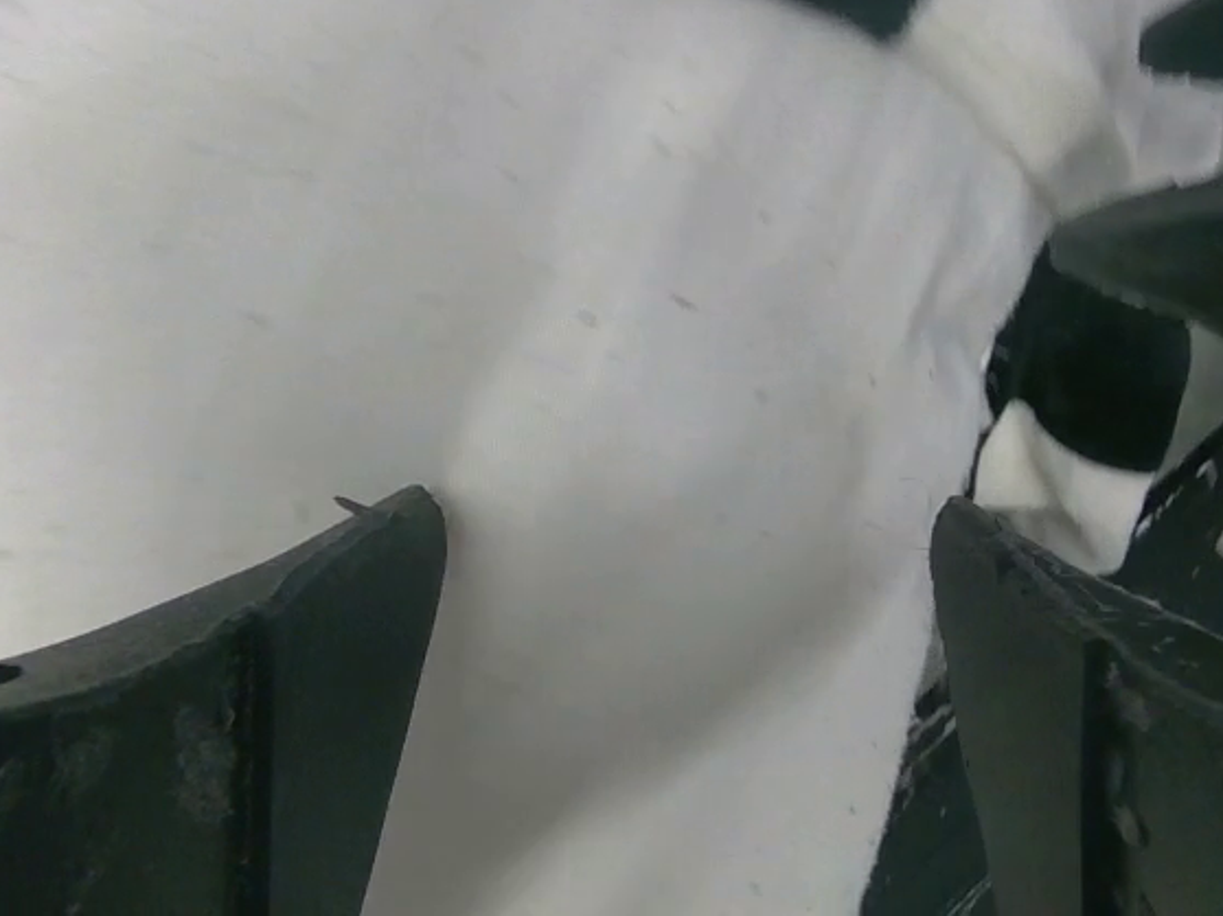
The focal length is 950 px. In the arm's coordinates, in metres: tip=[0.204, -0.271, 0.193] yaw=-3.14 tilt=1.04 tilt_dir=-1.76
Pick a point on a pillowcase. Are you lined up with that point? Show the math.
Pillowcase: pixel (1094, 380)
Where the gripper would land if it went straight down: (663, 507)
Error right in the picture ≈ 0.141 m
Error up in the picture ≈ 0.038 m
Picture right, in the arm's axes = (cos(yaw), sin(yaw)) = (cos(-3.14), sin(-3.14)) = (-1.000, -0.002)
Picture up, in the arm's axes = (-sin(yaw), cos(yaw)) = (0.002, -1.000)
Move = error right × picture right + error up × picture up = 0.141 × (-1.000, -0.002) + 0.038 × (0.002, -1.000) = (-0.141, -0.038) m
Goal = tip + move = (0.204, -0.271) + (-0.141, -0.038) = (0.063, -0.309) m
Length of the move = √((-0.141)² + (-0.038)²) = 0.146 m
Lined up (within 0.02 m)? 0.146 ≥ 0.02, so no
